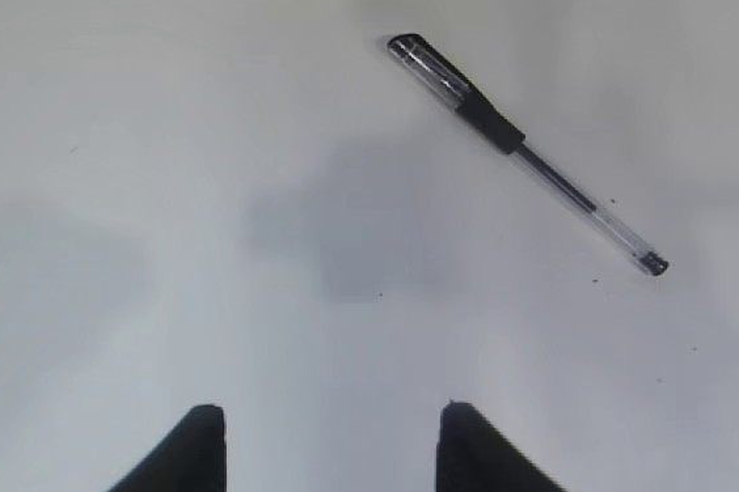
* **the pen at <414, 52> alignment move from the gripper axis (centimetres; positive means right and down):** (4, -6)
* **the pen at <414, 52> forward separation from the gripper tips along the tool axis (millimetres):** 182
